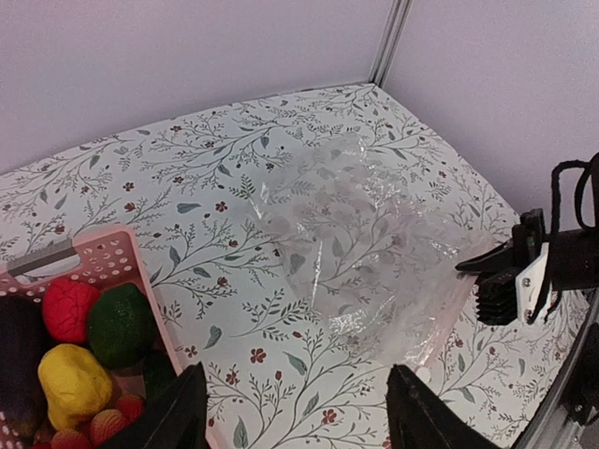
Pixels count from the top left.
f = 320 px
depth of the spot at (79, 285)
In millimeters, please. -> 257 millimeters.
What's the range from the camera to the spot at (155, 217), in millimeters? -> 388 millimeters.
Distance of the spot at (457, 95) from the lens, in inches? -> 24.1 inches.
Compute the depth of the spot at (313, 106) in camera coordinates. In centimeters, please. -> 60.8 centimeters.
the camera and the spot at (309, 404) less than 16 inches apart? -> Yep.
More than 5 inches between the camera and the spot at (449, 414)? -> Nope.
